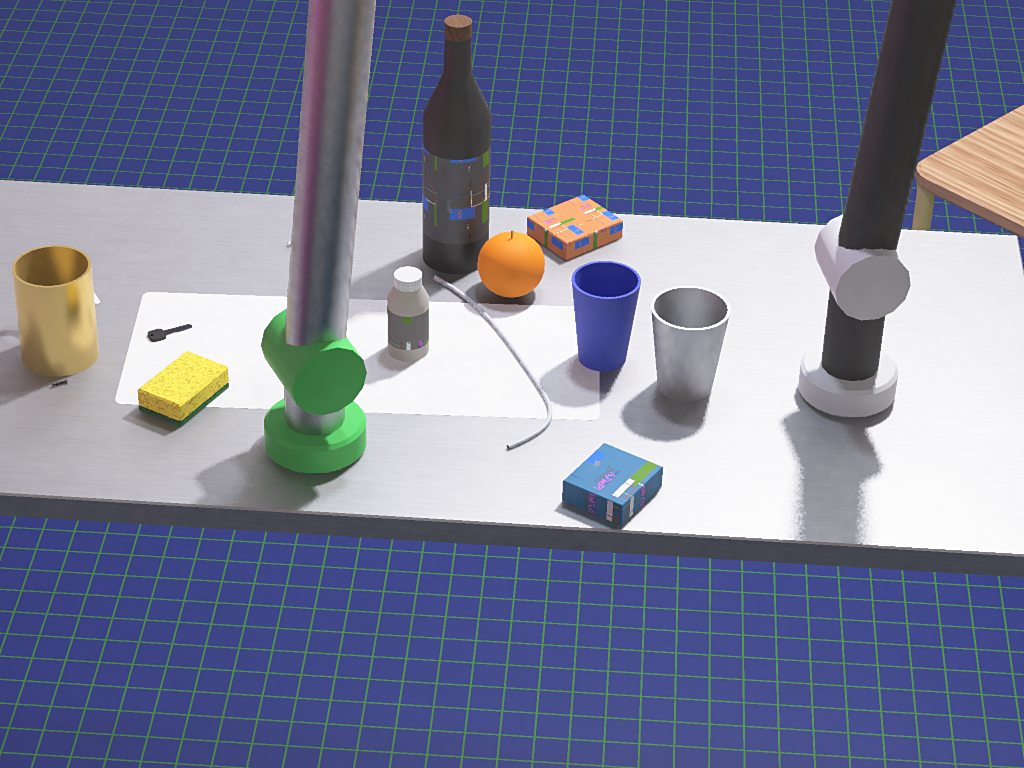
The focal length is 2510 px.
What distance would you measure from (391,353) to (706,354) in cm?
34.6

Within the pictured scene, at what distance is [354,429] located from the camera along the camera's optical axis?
2548mm

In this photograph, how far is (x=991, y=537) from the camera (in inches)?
97.83

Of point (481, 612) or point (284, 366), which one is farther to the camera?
point (481, 612)

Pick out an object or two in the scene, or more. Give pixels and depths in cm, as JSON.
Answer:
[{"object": "mug", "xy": [55, 310], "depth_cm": 262.3}]

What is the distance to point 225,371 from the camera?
2.644 meters

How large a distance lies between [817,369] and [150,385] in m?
0.701

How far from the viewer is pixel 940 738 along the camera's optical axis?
3464mm

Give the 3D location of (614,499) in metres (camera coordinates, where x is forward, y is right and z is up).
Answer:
(2.478, 0.101, -0.114)

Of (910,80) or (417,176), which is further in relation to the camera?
(417,176)

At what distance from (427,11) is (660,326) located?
2.715m

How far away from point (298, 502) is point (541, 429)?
0.898 ft

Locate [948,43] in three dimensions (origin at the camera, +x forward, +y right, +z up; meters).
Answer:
(5.147, 0.896, 0.699)

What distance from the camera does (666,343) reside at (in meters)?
2.618

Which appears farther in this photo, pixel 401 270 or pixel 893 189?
pixel 401 270

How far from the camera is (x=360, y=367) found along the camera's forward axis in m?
2.496

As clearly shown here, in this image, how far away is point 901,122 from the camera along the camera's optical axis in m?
2.461

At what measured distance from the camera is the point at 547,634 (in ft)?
11.884
